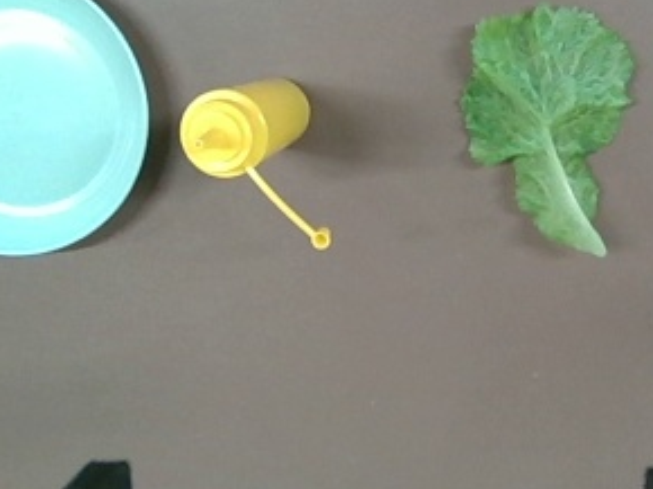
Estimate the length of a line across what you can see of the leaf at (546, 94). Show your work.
True size: about 13.9 cm
Endpoints: (527, 210), (562, 8)
Apparent size = sqrt((562 - 527)^2 + (210 - 8)^2) = 205 px
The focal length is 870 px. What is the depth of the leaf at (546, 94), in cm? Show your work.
Depth = focal length * true size / apparent size = 870 * 13.9 / 205 = 59.0 cm
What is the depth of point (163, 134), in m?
0.61
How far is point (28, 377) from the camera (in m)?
0.64
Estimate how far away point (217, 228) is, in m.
0.62
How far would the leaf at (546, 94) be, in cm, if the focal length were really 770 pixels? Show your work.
Depth = focal length * true size / apparent size = 770 * 13.9 / 205 = 52.2 cm
